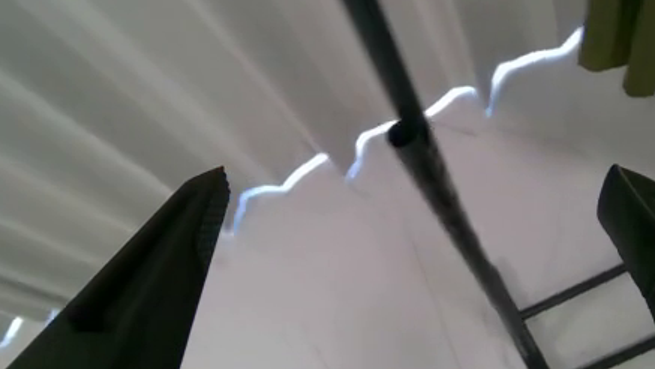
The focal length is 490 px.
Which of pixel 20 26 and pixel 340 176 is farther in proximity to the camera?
pixel 340 176

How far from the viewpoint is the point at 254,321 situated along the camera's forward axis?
1.248 meters

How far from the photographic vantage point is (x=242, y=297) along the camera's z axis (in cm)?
130.3

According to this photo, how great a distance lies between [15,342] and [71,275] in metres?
0.356

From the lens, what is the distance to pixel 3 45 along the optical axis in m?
0.921

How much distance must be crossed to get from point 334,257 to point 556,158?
592 mm

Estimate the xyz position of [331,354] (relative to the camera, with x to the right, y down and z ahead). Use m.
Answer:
(0.014, 0.389, 1.102)

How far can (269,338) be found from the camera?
1.204m

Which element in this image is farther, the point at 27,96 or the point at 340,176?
the point at 340,176

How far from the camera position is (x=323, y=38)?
1.091m

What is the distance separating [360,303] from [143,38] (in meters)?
0.731

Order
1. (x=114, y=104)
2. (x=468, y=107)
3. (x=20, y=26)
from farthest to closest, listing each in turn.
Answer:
(x=468, y=107) > (x=114, y=104) > (x=20, y=26)

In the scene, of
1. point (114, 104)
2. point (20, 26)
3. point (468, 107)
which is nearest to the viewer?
point (20, 26)

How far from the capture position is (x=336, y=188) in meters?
1.355

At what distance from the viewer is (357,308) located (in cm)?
113.5

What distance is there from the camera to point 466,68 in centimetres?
118.5

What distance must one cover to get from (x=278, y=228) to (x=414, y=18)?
0.660 meters

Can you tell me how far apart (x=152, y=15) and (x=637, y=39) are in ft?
2.701

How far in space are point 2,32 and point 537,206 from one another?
110.2cm

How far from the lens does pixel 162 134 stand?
1.192 m

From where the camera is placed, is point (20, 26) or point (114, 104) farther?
point (114, 104)

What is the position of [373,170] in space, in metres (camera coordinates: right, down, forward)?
(0.133, -0.038, 1.328)

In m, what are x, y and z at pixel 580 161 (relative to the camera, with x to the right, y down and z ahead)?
(0.586, -0.054, 1.066)
